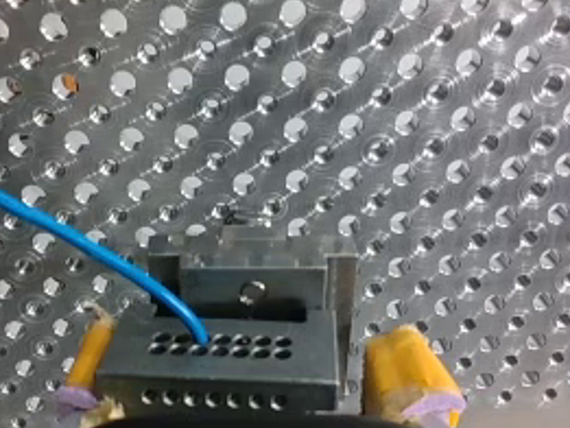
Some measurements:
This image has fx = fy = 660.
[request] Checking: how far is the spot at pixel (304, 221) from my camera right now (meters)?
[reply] approximately 0.257 meters
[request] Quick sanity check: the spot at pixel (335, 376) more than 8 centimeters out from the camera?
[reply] yes
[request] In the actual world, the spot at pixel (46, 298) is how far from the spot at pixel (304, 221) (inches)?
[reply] approximately 4.3 inches
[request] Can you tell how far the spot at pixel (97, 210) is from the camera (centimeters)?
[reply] approximately 24.9 centimeters
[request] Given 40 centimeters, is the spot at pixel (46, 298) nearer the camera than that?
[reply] yes
